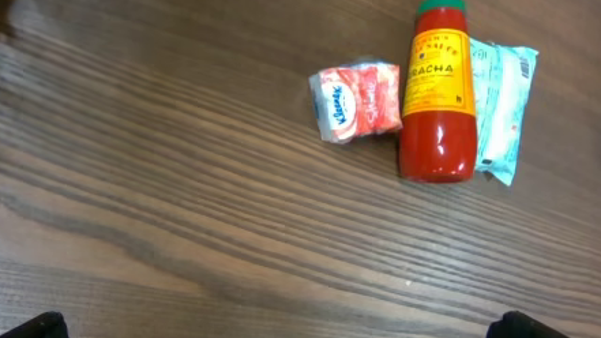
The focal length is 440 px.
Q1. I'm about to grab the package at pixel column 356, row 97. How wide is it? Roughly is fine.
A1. Maybe 7 cm.

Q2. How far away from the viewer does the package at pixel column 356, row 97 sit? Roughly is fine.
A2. Maybe 34 cm.

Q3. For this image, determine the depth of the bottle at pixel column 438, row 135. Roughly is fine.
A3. Maybe 34 cm.

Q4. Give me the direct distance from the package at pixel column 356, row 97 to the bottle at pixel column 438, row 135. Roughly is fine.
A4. About 7 cm apart.

